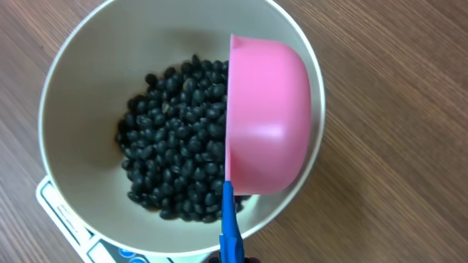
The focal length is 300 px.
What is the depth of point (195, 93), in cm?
21.5
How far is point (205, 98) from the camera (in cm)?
21.5
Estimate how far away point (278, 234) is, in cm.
24.8
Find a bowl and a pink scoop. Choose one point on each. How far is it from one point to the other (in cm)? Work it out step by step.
Bowl: at (138, 36), depth ≈ 20.7 cm
Pink scoop: at (270, 103), depth ≈ 12.2 cm
Gap across the image ≈ 10.5 cm
Depth gap = 20.7 − 12.2 = 8.5 cm
Distance = √(gap across the image² + depth gap²) = √(10.5² + 8.5²) = 13.5 cm
